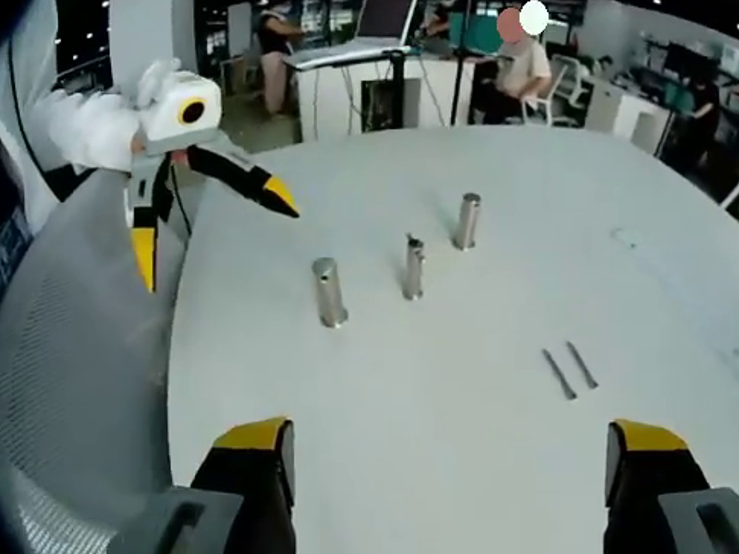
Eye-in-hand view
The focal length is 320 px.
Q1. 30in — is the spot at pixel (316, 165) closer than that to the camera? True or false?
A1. true

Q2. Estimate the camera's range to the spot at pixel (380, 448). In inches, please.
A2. 8.0in

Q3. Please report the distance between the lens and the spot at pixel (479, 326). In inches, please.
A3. 10.8in

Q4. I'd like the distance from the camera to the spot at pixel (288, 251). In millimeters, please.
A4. 362mm

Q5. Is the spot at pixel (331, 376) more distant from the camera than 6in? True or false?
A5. true

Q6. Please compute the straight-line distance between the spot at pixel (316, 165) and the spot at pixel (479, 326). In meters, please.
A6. 0.391m

